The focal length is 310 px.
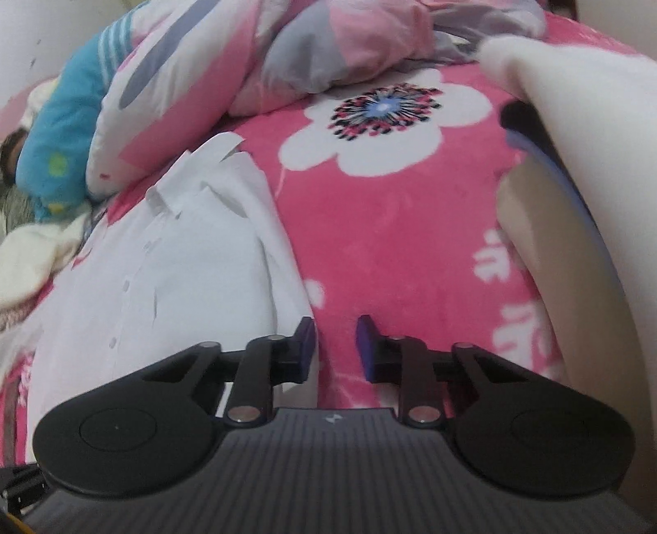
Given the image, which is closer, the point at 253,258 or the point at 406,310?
the point at 406,310

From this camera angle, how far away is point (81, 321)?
26.4cm

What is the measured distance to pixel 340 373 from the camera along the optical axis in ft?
0.48

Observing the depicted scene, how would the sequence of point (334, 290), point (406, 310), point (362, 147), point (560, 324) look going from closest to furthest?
point (560, 324) → point (406, 310) → point (334, 290) → point (362, 147)

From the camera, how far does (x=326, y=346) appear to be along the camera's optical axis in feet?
0.52

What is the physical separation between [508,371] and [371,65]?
0.39m

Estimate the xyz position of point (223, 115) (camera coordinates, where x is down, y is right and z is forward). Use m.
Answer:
(-0.243, -0.190, 0.464)

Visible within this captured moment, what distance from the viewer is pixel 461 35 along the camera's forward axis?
0.33 metres

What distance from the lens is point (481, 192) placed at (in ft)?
0.63

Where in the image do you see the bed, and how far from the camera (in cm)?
(390,230), 19.8 cm

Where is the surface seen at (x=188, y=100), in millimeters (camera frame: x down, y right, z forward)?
(-236, -221, 383)

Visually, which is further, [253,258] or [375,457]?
[253,258]

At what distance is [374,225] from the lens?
0.21 meters

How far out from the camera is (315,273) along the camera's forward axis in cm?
19.8

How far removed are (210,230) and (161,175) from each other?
0.31 meters

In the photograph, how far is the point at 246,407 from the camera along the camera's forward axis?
0.200ft

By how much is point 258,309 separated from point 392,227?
0.10 meters

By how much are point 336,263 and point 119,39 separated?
2.147ft
